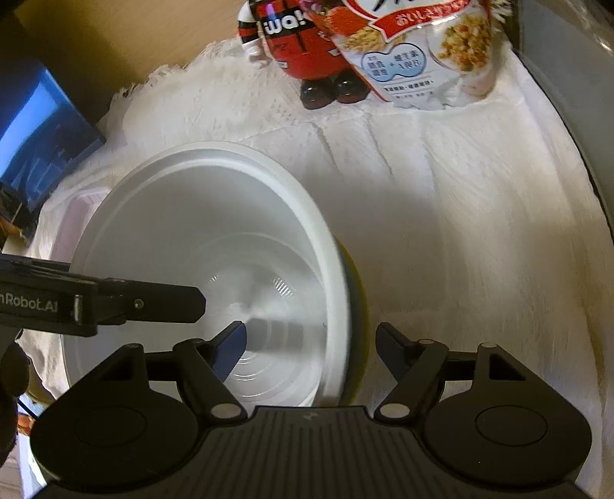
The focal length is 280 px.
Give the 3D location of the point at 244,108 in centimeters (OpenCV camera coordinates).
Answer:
(-9.1, -20.7, 35.0)

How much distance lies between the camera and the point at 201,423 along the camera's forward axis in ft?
0.17

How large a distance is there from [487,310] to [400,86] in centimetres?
20.8

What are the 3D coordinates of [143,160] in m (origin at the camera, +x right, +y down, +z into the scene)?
(-0.289, -0.169, 0.414)

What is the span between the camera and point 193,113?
0.37m

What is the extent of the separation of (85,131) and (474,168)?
58.9 centimetres

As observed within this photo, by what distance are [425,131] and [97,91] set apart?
65.5cm

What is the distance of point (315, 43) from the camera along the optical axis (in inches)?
8.71

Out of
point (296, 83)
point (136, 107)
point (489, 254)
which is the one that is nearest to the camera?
point (489, 254)

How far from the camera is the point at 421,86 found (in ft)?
0.71

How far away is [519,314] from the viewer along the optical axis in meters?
0.14

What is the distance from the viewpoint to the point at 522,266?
0.15m

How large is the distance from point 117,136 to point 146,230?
0.45 meters

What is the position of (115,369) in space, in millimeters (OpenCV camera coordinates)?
(-56, 32, 63)

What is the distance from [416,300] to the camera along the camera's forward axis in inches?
6.85

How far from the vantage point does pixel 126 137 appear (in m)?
0.42

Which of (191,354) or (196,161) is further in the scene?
(196,161)

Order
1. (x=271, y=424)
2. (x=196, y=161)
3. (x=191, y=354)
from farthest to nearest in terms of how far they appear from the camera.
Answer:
1. (x=196, y=161)
2. (x=191, y=354)
3. (x=271, y=424)

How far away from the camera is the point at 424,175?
212mm

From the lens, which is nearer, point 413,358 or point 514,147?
point 413,358

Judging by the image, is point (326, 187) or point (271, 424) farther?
point (326, 187)

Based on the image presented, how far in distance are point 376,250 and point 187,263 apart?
0.418ft

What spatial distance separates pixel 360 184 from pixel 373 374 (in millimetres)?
152
